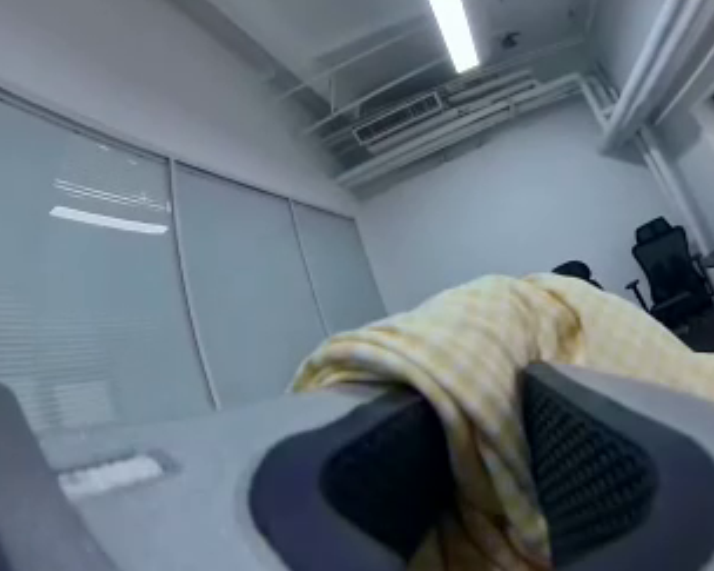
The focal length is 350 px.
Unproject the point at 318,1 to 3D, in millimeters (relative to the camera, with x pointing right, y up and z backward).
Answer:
(-482, 2235, -2404)

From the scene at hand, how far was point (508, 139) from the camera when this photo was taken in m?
3.608

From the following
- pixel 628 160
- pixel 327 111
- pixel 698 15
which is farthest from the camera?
pixel 327 111

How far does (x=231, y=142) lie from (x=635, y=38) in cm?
370.4

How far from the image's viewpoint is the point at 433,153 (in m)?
4.034

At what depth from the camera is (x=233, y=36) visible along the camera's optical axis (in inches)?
108.24

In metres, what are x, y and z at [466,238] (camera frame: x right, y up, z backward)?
(1.202, 0.503, -3.856)

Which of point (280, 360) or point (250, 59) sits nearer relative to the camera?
point (280, 360)

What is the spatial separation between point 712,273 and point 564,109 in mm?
2554

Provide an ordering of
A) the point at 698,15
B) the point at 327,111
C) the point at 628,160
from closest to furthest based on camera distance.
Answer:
1. the point at 698,15
2. the point at 628,160
3. the point at 327,111

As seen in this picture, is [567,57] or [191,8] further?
[567,57]

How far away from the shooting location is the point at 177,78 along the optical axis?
235.9 cm

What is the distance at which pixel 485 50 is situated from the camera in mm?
2981

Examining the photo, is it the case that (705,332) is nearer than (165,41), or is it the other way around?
(705,332)

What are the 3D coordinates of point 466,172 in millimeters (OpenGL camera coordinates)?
(1228, 1293, -3849)

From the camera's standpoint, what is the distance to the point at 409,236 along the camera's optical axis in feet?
13.631

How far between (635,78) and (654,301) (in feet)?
7.237

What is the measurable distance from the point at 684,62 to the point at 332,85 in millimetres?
3350

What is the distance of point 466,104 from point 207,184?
2.702m

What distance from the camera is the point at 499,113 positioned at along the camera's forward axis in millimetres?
3369

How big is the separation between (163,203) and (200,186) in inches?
13.81

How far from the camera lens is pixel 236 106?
2.910 m

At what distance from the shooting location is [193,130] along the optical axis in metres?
2.445
